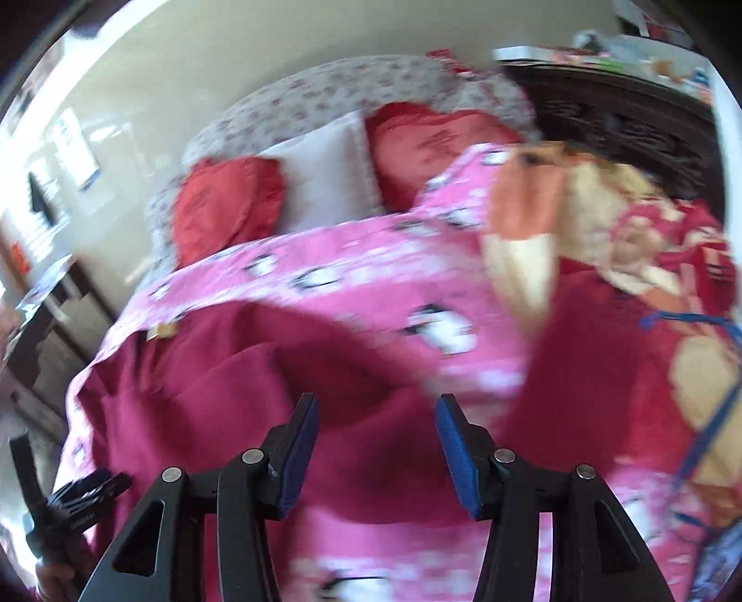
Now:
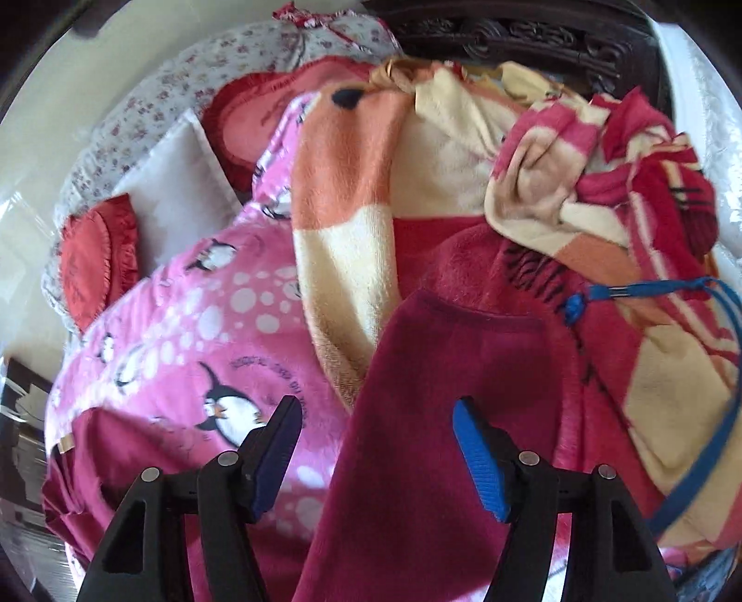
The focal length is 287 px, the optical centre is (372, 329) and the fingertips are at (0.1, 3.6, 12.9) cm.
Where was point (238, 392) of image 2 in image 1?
[458, 309]
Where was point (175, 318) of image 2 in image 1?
[388, 254]
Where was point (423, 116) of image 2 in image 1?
[573, 191]
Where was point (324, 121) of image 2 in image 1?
[514, 171]
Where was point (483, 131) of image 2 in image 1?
[606, 212]
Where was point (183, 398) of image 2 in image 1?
[396, 306]
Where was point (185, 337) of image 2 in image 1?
[405, 266]
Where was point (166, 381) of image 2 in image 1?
[381, 290]
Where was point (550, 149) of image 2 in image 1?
[642, 231]
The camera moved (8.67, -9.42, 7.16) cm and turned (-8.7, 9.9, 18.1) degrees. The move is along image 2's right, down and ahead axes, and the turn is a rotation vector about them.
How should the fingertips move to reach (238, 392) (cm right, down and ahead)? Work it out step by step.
In image 1: (458, 309)
Lens distortion: too large to triangulate
Depth ≈ 14.7 cm
Right of the camera ≈ -7.6 cm
Down from the camera ≈ 3.6 cm
From the fingertips = (right, down, depth) − fingertips = (-7.6, 3.6, 14.7) − (0.1, 3.6, 12.9) = (-7.7, 0.0, 1.8) cm
Is that point where the fingertips would close? no
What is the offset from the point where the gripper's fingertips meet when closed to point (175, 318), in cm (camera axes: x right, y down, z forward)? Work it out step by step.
In image 1: (388, 254)
Lens distortion: too large to triangulate
Depth ≈ 17.6 cm
Right of the camera ≈ -14.6 cm
Down from the camera ≈ -0.8 cm
From the fingertips = (right, down, depth) − fingertips = (-14.6, -0.8, 17.6) − (0.1, 3.6, 12.9) = (-14.7, -4.4, 4.7) cm
Is that point where the fingertips would close? no
